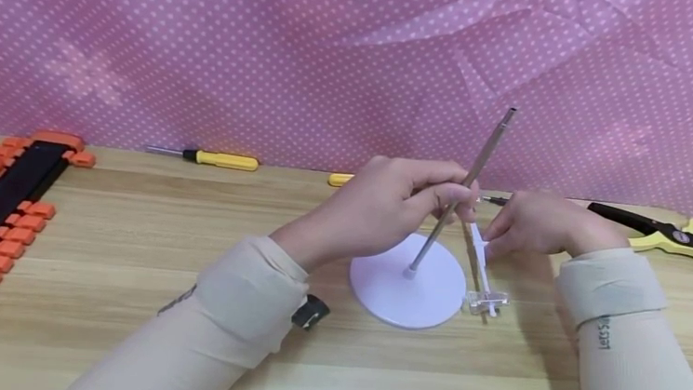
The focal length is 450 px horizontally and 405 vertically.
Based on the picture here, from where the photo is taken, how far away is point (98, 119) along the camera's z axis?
0.536 meters

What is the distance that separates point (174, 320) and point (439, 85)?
34.0 centimetres

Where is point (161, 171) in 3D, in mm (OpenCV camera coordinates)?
(-223, -31, 554)

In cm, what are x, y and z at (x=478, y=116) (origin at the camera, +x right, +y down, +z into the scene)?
(14.7, -9.7, 48.8)

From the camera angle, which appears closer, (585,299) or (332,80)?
(585,299)

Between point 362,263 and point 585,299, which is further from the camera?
point 362,263

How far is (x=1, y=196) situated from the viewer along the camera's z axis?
1.589 feet

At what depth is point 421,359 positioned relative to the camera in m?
0.424

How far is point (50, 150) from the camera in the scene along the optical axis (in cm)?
53.9

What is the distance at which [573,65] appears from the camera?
442 mm

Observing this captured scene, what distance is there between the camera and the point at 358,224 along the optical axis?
314 mm

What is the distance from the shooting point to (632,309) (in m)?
0.354

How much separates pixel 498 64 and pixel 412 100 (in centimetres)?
9.5

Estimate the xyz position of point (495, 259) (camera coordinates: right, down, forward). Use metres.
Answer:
(0.177, 0.085, 0.520)

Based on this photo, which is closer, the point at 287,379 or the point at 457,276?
the point at 287,379

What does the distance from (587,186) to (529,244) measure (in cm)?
23.5

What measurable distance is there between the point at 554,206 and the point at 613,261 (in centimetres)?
7.6

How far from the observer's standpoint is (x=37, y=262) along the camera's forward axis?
451 millimetres

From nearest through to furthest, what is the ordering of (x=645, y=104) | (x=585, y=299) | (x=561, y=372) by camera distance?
(x=585, y=299), (x=561, y=372), (x=645, y=104)

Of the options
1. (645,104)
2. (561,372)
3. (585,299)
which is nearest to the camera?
(585,299)

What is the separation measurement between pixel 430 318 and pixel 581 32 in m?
0.342

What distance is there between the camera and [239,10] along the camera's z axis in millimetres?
421

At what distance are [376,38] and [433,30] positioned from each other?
0.176ft
